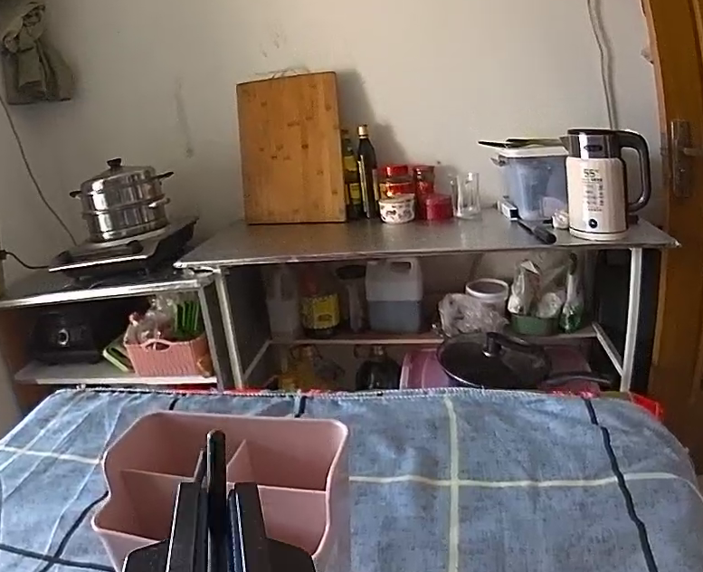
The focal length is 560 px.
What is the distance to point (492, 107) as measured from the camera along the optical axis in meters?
1.528

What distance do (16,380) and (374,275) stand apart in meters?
1.118

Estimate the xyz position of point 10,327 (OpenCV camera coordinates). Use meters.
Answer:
(-1.017, 0.105, 1.449)

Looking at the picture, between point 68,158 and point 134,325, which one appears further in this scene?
point 68,158

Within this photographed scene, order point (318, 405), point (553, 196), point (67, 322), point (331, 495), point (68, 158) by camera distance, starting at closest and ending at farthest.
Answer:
point (331, 495), point (318, 405), point (553, 196), point (67, 322), point (68, 158)

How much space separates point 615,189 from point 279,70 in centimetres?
99.4

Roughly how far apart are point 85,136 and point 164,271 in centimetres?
71.7

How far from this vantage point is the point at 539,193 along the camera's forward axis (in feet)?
4.534

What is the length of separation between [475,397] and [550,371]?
82.3cm

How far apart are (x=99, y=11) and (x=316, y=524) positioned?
180.4cm

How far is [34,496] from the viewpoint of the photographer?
1.536ft

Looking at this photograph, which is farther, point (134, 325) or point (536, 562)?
point (134, 325)

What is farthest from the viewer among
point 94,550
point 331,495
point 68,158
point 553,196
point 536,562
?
point 68,158

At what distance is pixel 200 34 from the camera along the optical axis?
1558 millimetres

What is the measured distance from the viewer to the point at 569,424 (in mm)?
532

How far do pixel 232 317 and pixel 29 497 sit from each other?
0.895 m

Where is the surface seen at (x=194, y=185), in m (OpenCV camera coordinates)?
(-0.486, -0.328, 1.703)

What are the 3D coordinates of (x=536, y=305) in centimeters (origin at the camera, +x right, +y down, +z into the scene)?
(53.9, 4.2, 154.8)

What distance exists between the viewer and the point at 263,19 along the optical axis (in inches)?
60.34

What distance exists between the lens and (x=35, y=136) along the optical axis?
1.594 metres

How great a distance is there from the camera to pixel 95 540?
40.7cm

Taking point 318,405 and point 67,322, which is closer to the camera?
point 318,405

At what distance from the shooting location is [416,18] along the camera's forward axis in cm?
148.4
